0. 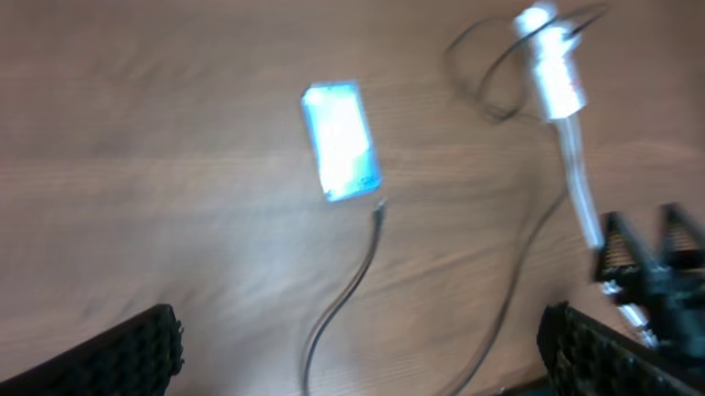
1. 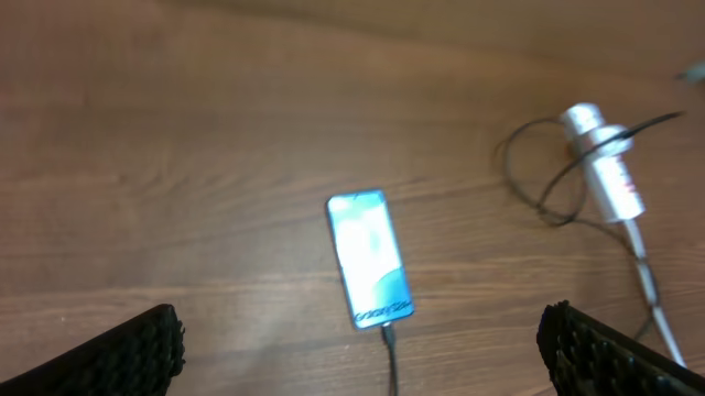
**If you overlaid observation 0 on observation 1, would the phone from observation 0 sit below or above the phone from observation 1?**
Above

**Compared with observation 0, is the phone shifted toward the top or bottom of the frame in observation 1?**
Bottom

